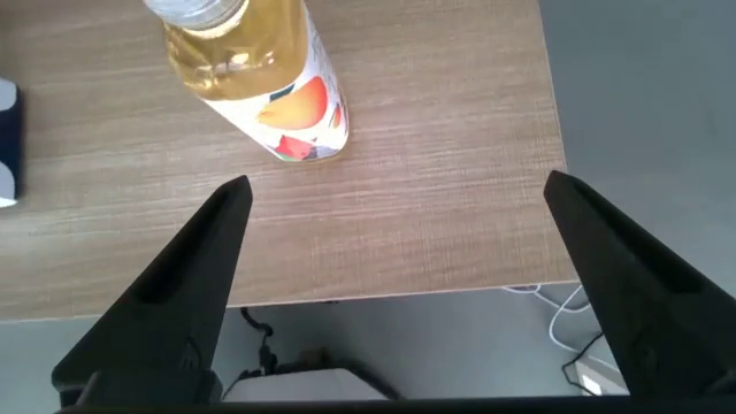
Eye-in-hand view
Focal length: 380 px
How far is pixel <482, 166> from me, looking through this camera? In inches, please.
Approx. 10.7 inches
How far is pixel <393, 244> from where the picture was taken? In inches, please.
Approx. 10.7 inches
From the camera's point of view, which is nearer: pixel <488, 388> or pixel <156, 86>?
Pixel <156, 86>
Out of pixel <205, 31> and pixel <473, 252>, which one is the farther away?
Pixel <473, 252>
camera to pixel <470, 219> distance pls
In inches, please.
Approx. 10.5 inches
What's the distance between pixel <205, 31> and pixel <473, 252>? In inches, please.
Approx. 8.3 inches
